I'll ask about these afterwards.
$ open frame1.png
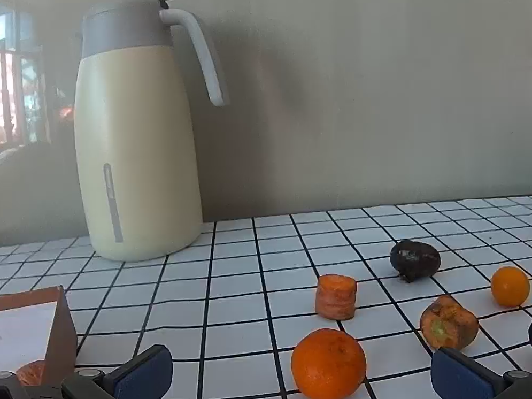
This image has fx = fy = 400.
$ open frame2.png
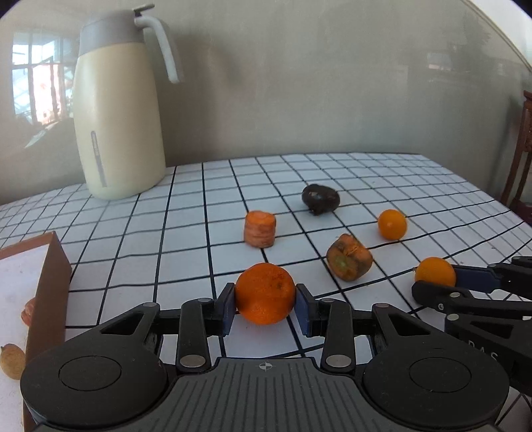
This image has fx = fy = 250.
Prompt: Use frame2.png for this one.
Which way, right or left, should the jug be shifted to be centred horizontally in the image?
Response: right

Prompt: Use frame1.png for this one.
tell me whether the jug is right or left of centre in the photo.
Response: left

